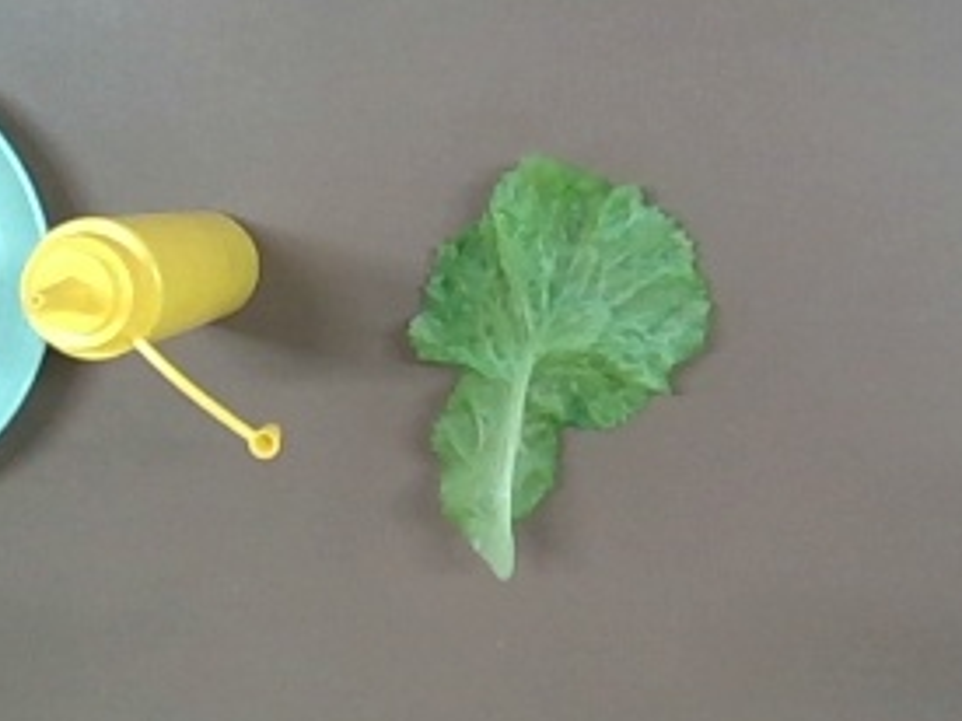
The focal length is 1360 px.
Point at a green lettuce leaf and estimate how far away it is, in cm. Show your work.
Location: (564, 306)
Edge pixels: (437, 456), (650, 205)
Size in pixels = √((650 − 437)² + (456 − 205)²) = 329 px
Actual size ≈ 14.0 cm
Distance from the camera = focal length × actual size ÷ size in pixels = 1360 × 14.0 ÷ 329 = 57.9 cm
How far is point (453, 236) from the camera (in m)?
0.588
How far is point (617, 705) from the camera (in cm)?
60.6
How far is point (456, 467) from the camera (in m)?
0.579
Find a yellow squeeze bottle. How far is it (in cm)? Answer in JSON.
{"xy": [113, 281], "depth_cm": 44.1}
